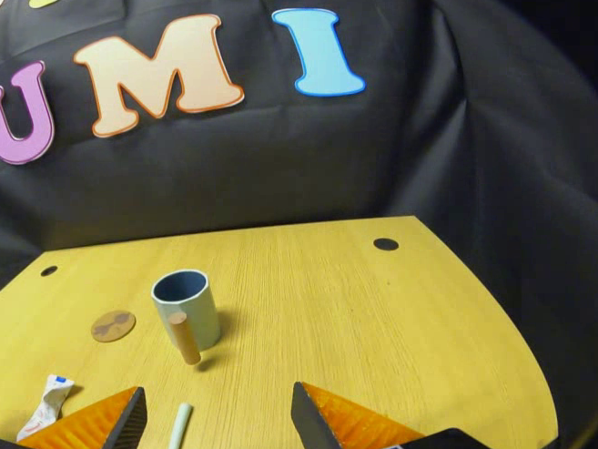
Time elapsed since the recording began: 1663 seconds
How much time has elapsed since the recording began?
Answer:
1663 seconds have elapsed since the recording began.
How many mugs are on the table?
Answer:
One mug
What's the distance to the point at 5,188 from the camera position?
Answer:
52.7 centimeters
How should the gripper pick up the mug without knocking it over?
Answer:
Grip it gently and keep it upright
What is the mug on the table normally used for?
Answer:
Holding drinks
